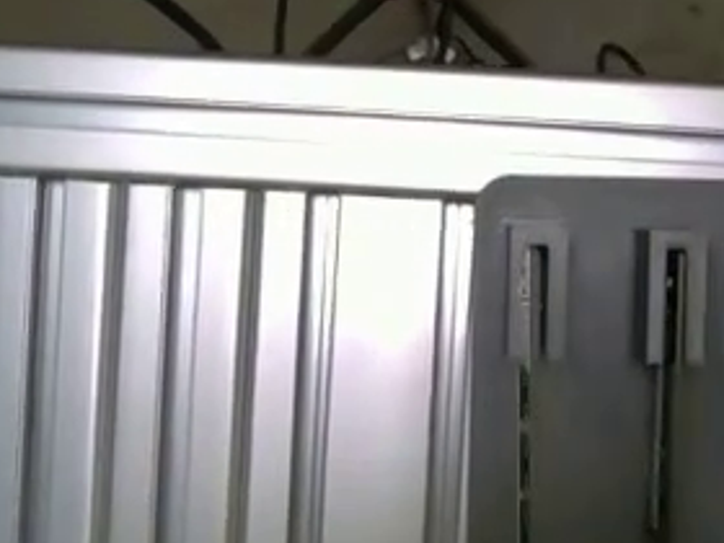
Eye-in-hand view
The range from the camera to the ribbed aluminium table at (197, 464) is 30 centimeters.
From the viewpoint of this photo, the ram at (660, 425) is 28 centimeters away.
Pixel (477, 78) has a depth from the camera of 29 centimeters.
From where the picture was taken, pixel (596, 471) is about 28 centimeters away.
